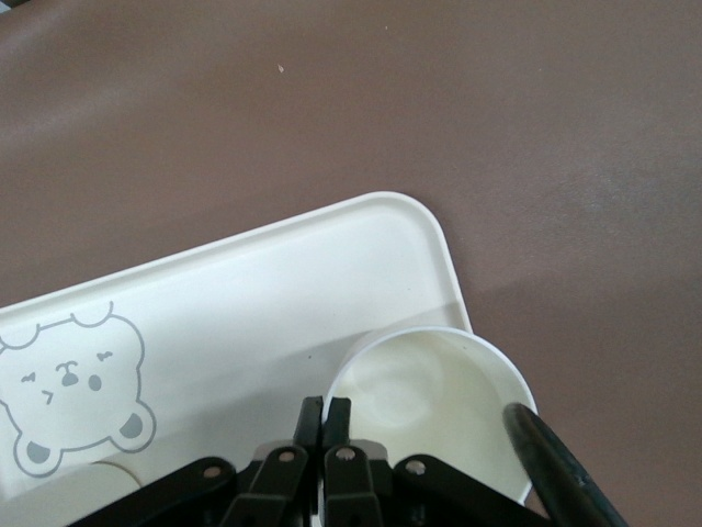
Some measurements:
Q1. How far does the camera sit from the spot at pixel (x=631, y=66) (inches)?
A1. 8.9

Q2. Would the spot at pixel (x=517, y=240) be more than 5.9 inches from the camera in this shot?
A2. Yes

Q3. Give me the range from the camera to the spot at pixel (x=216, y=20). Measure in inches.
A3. 9.9

